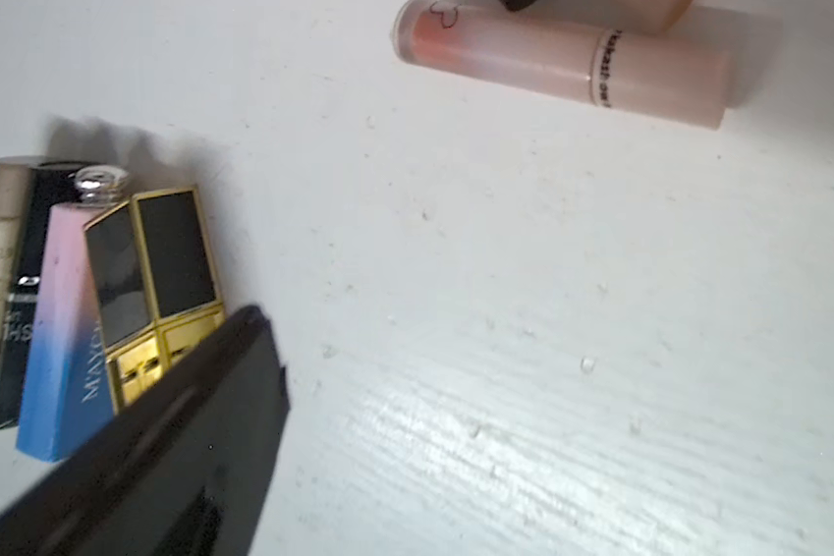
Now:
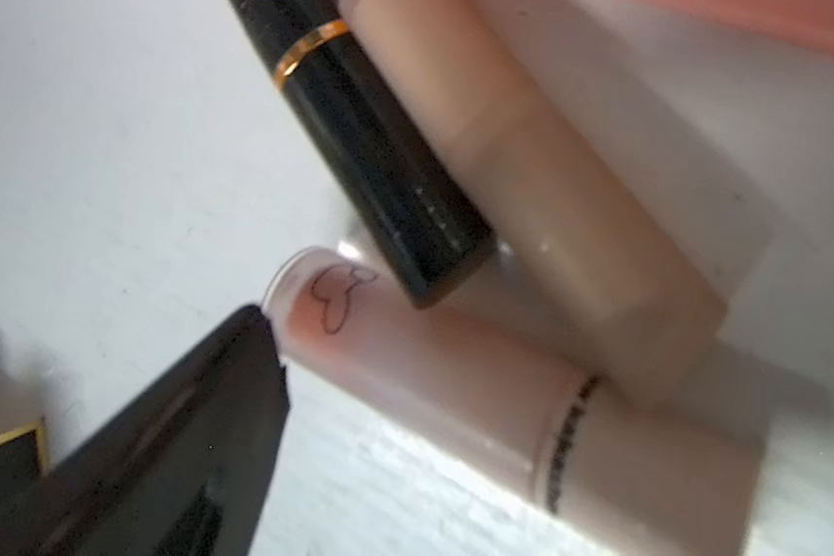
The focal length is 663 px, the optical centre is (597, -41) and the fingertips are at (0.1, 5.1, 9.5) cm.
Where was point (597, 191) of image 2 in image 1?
out of view
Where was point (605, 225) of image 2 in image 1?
out of view
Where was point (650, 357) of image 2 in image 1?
out of view
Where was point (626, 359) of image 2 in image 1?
out of view
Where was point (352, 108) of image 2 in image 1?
out of view
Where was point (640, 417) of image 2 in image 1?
[654, 37]
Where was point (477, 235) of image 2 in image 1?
out of view
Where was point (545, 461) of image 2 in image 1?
[598, 67]
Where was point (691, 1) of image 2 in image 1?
out of view
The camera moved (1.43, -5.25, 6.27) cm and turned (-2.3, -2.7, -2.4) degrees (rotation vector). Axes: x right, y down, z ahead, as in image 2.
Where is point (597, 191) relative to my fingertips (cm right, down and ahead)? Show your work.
Same point in image 1: out of view, so can't triangulate
Depth by eye: about 10.5 cm
Right of the camera: about 0.0 cm
Down from the camera: about 3.4 cm
From the fingertips = (right, down, depth) - fingertips = (0.0, 3.4, 10.5) - (0.1, 5.1, 9.5) = (-0.1, -1.7, 1.0) cm
Between the fingers? no
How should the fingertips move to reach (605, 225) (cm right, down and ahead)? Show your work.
Same point in image 1: out of view, so can't triangulate
Depth by eye: about 10.3 cm
Right of the camera: about 0.1 cm
Down from the camera: about 3.9 cm
From the fingertips = (right, down, depth) - fingertips = (0.1, 3.9, 10.3) - (0.1, 5.1, 9.5) = (0.0, -1.2, 0.8) cm
Between the fingers? maybe
